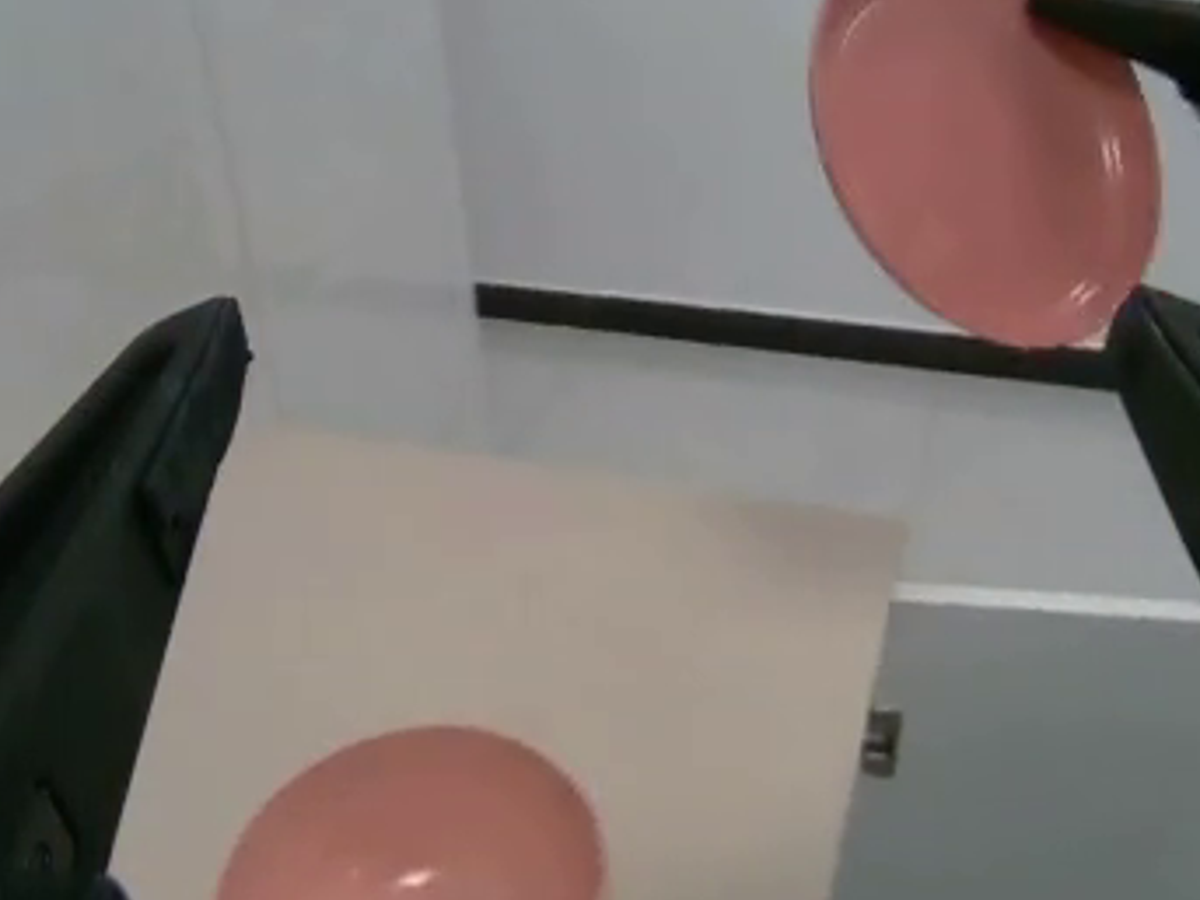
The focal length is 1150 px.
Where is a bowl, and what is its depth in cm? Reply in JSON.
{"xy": [407, 852], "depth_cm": 49.3}
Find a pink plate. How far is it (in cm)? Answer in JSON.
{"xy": [974, 127], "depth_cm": 48.3}
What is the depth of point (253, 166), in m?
0.958
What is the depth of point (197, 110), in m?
0.877
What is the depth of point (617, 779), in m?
0.551
